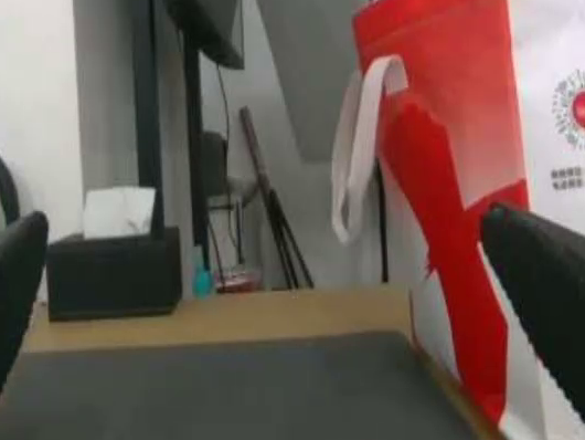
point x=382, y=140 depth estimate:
49.9 centimeters
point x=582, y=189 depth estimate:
39.3 centimeters
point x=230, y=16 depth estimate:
140.0 centimeters
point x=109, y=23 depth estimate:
105.6 centimeters
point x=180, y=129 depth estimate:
152.2 centimeters
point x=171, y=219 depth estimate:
131.3 centimeters
